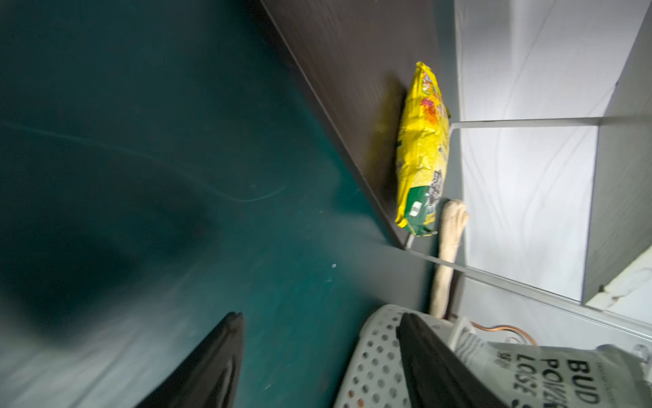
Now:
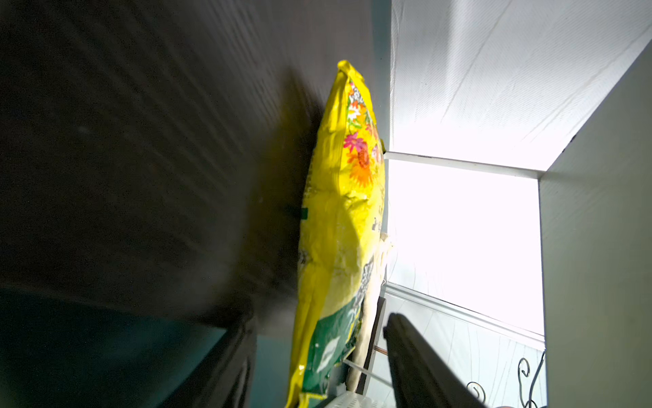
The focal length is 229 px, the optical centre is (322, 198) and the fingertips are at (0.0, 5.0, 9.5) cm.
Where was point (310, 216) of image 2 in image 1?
[403, 143]
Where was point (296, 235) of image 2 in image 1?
[394, 156]
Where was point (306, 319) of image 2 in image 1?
[404, 187]
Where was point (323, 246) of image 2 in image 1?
[413, 154]
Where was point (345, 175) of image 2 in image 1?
[422, 119]
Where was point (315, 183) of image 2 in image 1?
[405, 126]
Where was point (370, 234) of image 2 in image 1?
[437, 152]
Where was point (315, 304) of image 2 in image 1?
[408, 181]
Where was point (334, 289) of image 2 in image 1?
[417, 175]
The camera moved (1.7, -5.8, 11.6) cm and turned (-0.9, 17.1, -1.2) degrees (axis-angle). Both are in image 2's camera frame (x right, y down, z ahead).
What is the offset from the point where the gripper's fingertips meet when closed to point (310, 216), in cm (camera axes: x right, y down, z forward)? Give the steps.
Match in image 1: (403, 143)
Lens distortion: small, but non-square pixels can throw off triangulation
Depth by eye ≈ 10.1 cm
Right of the camera = (x − centre x) × depth / focal length = (310 − 322) × 10.1 / 229 = -0.5 cm
Down from the camera = (y − centre y) × depth / focal length = (216 − 198) × 10.1 / 229 = 0.8 cm
From the fingertips = (right, down, depth) − fingertips = (-0.5, 0.8, 10.1) − (0.0, 5.0, 9.5) = (-0.5, -4.2, 0.6) cm
Would the fingertips close on that exact spot? no
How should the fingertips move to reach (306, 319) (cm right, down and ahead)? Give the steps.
Match in image 1: (404, 187)
Lens distortion: small
With the camera's turn undone = (404, 187) rotated by (0.9, -17.1, 1.2) degrees = (333, 185)
Shift in y = 185 − 319 = -134 px
Pixels from centre = 185 − 198 = -13 px
Depth = (focal length × move down − pixels from centre × move ahead) / shift = (229 × (-5.8) − (-13) × 11.6) / (-134) = (-1328.2 − (-150.8)) / (-134) = -1177.4 / (-134) = 8.8 cm
Right of the camera ≈ -0.6 cm
Down from the camera ≈ 4.4 cm
From the fingertips = (right, down, depth) − fingertips = (-0.6, 4.4, 8.8) − (0.0, 5.0, 9.5) = (-0.6, -0.6, -0.7) cm
Would the fingertips close on that exact spot? yes
